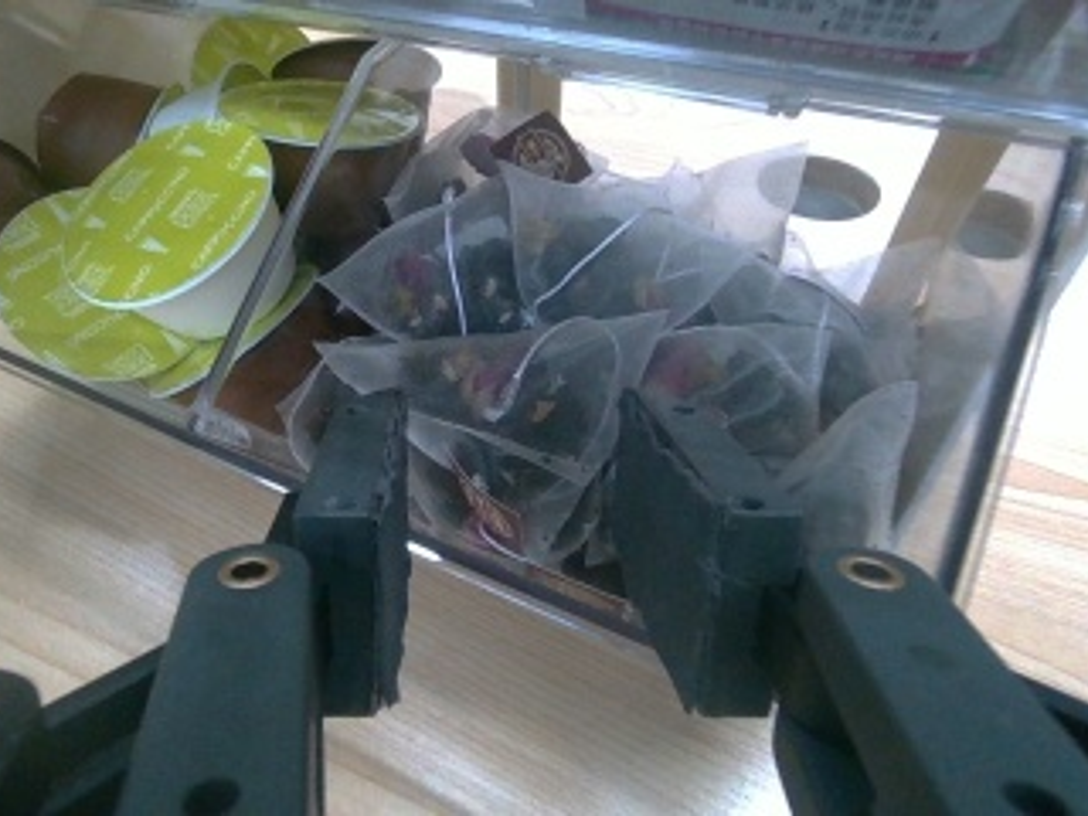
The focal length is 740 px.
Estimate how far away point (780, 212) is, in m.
0.17
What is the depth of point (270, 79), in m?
0.20
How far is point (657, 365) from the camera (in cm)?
15.3
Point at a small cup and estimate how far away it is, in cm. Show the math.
Location: (93, 113)
Endpoints: (41, 170), (130, 81)
Size in pixels = √((130 − 41)² + (170 − 81)²) = 126 px
Physical size ≈ 3.7 cm
Depth = focal length × physical size / size in pixels = 740 × 3.7 / 126 = 21.7 cm
